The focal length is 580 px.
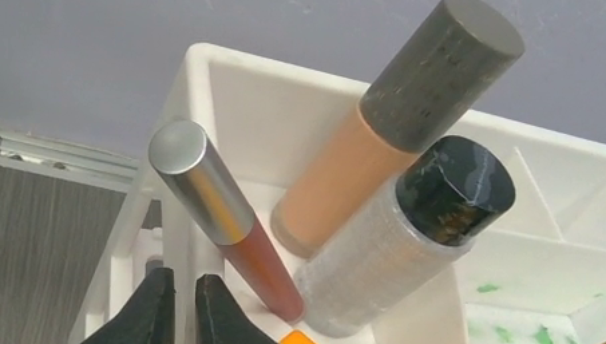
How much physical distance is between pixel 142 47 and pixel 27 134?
0.476 ft

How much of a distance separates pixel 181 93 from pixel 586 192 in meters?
0.217

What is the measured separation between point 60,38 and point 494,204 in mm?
399

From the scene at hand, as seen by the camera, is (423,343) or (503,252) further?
(503,252)

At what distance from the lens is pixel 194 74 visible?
0.205 meters

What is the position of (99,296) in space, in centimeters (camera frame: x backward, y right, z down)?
(-30.6, -11.3, 6.9)

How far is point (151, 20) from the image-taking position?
0.465 m

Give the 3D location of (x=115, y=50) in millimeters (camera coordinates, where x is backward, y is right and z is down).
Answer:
(-479, -159, -104)

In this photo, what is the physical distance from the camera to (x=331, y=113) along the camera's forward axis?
0.246 metres

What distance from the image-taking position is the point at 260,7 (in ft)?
1.549

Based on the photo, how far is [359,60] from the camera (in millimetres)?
523

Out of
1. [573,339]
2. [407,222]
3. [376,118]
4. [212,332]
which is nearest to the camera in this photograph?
[212,332]

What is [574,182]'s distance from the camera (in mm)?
312

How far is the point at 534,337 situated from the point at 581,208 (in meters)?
0.073

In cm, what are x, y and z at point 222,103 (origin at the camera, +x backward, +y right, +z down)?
(-22.8, -3.2, -2.7)

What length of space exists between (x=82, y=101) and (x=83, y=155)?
0.051 m

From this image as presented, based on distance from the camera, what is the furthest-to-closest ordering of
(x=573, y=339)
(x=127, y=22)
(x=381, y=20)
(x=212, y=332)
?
(x=381, y=20) > (x=127, y=22) > (x=573, y=339) > (x=212, y=332)

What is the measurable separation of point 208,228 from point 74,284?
1.063 ft

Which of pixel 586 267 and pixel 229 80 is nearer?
pixel 229 80

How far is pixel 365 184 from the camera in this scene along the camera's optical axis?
222 mm

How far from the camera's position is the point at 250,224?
141 millimetres

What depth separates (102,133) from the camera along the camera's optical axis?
544mm

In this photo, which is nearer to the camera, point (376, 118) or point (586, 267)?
point (376, 118)
